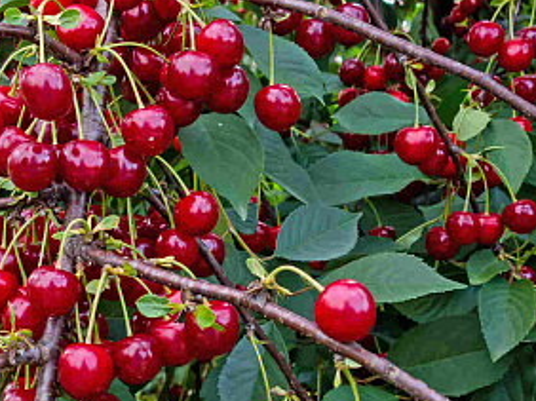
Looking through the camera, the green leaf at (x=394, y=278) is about four hundred forty-four millimetres away.
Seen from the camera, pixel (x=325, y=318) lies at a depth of three hundred seventy-six millimetres.
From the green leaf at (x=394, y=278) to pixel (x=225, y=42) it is ninety-eight millimetres.
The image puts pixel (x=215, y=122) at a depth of four hundred eighty-one millimetres.
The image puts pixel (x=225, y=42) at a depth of four hundred thirty-two millimetres.
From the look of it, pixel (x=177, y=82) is four hundred twenty-six millimetres from the camera.
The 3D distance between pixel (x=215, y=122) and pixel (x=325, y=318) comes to one hundred twenty-nine millimetres.
